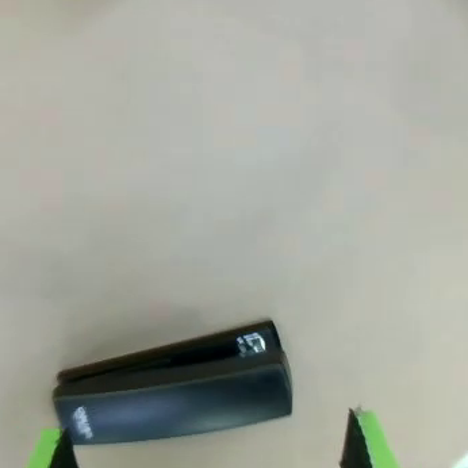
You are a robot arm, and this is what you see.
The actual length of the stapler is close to 112 mm.
